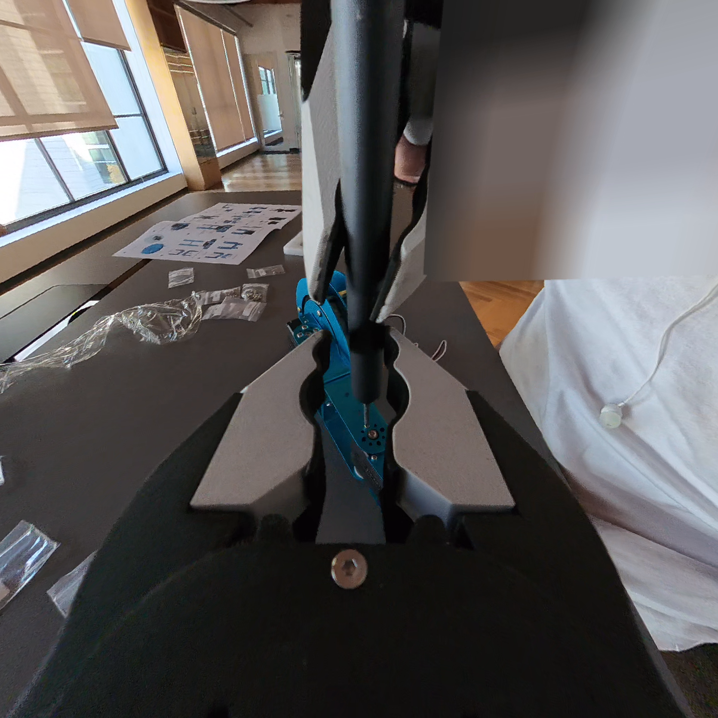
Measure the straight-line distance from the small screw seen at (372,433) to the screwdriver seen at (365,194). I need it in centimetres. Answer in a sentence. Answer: The direct distance between the small screw seen at (372,433) and the screwdriver seen at (365,194) works out to 13.8 centimetres.
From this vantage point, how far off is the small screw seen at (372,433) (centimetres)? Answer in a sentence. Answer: The z-distance from the camera to the small screw seen at (372,433) is 18.9 centimetres.
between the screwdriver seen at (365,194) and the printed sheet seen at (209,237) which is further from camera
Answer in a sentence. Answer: In this photo, of the screwdriver seen at (365,194) and the printed sheet seen at (209,237), the more distant one is the printed sheet.
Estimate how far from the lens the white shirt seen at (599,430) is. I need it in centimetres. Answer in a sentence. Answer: Looking through the camera, the white shirt seen at (599,430) is about 22.8 centimetres away.
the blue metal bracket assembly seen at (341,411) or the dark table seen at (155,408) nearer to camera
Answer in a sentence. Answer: Between the dark table seen at (155,408) and the blue metal bracket assembly seen at (341,411), the nearer to the camera turns out to be the blue metal bracket assembly.
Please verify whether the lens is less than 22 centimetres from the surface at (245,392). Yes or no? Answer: yes
